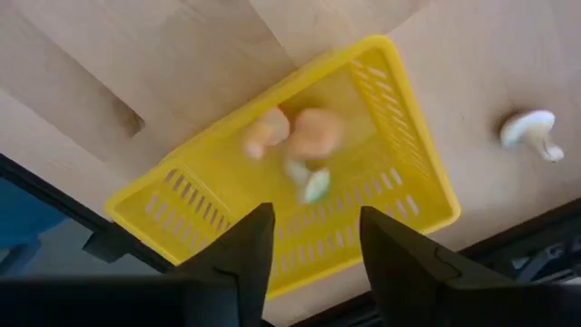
**When the gripper slides sideways to push the white mushroom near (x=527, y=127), which side of the gripper leads, right or left, from the camera's view?**
right

**Would cropping away the right half of this picture keep the white mushroom in view?**
no

